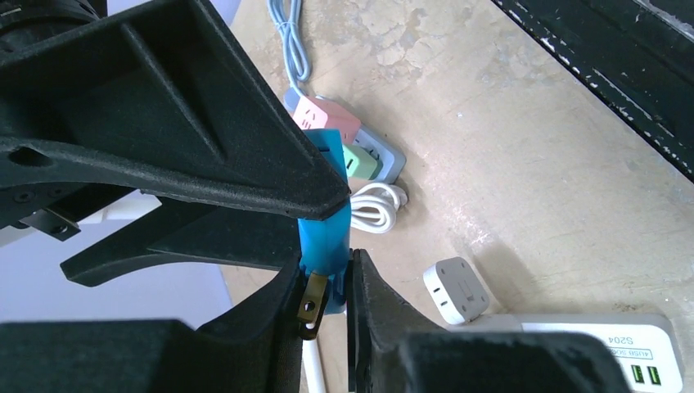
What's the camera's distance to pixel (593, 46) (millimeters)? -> 295 mm
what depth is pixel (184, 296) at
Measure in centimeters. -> 73.6 cm
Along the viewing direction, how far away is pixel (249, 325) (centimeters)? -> 7.5 cm
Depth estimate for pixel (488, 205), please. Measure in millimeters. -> 364 mm
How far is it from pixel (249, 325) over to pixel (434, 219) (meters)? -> 0.351 m
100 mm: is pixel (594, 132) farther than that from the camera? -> yes
